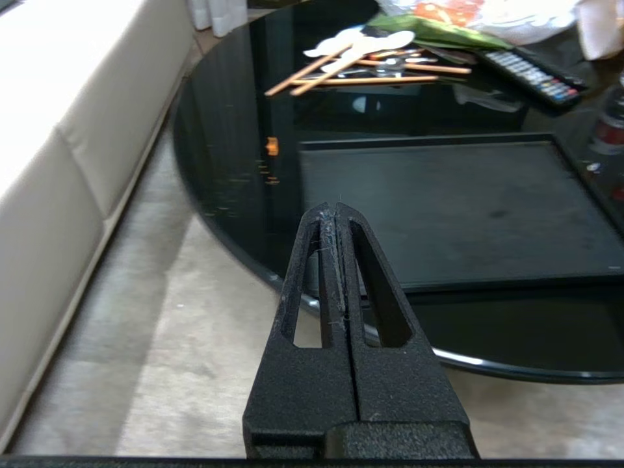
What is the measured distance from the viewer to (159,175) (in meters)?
1.26

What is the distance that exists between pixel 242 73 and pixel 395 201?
16.42 inches

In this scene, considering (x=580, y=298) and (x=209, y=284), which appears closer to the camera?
(x=580, y=298)

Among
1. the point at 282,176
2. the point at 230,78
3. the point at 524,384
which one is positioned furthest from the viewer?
the point at 524,384

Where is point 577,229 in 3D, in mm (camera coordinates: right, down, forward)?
(312, -6, 502)

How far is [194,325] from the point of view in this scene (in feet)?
3.04

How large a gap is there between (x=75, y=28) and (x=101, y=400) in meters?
0.79

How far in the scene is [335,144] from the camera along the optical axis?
23.64 inches

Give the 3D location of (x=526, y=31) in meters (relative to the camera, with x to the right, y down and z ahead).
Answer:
(0.390, -0.370, 0.779)

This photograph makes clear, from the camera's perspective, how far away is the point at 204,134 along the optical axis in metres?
0.64

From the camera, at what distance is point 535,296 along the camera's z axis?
446mm

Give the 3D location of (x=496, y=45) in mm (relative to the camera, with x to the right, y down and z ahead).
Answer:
(328, -336, 760)

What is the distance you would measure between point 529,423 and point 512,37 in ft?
2.36

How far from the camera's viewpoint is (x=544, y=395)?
82.0 centimetres

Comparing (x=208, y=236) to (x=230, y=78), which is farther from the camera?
(x=208, y=236)

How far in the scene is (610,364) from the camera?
39.5 cm

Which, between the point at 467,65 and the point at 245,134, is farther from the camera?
the point at 467,65

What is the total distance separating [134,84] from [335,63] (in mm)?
521

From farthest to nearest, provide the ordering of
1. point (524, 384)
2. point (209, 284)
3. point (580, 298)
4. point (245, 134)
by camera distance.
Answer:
point (209, 284) > point (524, 384) > point (245, 134) > point (580, 298)

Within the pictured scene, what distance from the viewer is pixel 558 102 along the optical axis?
67.7cm

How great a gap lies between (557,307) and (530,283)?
0.113ft

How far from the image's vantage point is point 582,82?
2.303 ft

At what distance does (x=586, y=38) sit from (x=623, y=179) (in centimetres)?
36.7
